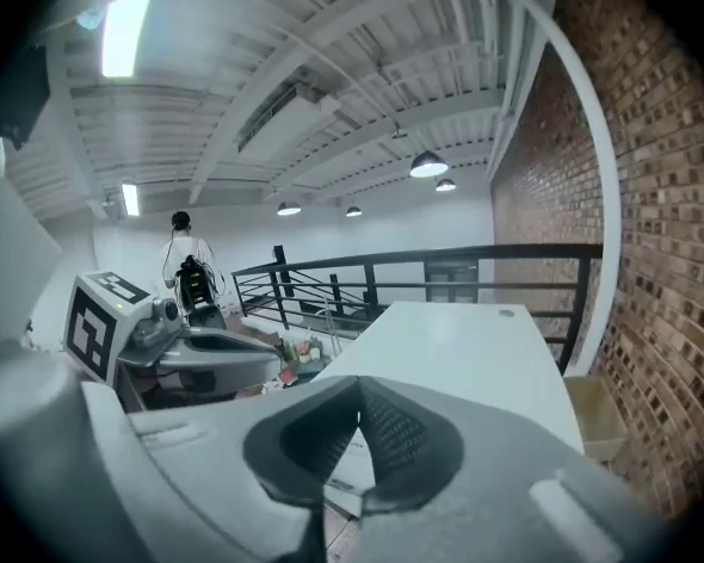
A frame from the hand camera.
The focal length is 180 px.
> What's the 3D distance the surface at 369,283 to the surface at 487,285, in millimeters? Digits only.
826
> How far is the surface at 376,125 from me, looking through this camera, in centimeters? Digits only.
237.3
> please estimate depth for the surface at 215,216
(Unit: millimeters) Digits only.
3669
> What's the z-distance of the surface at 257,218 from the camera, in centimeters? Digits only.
454.9
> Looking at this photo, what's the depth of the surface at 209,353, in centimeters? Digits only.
12.3
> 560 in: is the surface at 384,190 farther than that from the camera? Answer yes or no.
no
